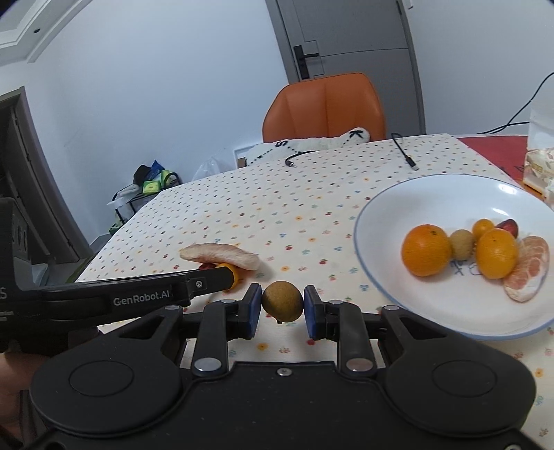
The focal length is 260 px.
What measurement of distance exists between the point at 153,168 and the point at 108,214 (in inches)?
36.03

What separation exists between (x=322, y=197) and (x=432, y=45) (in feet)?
4.734

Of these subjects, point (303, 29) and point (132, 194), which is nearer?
point (303, 29)

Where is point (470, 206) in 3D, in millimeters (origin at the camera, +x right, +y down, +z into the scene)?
(196, -23, 221)

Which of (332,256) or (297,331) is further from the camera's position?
(332,256)

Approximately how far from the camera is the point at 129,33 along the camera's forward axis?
127.2 centimetres

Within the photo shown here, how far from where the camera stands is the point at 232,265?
0.243 meters

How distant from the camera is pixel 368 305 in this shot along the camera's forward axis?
0.186 meters

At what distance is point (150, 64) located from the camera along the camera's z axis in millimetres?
1435

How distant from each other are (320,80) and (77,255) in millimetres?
2950

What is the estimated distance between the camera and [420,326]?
7.4 centimetres

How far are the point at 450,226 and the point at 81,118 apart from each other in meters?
2.639

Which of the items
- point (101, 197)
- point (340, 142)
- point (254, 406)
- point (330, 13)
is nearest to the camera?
point (254, 406)

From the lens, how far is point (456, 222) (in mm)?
221

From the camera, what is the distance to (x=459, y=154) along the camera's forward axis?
371mm

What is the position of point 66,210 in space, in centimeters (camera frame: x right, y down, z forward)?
(-229.6, -18.4, 199.5)

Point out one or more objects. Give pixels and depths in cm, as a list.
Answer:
- small brown fruit (282, 301): 12.7 cm

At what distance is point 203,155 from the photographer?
71.85 inches
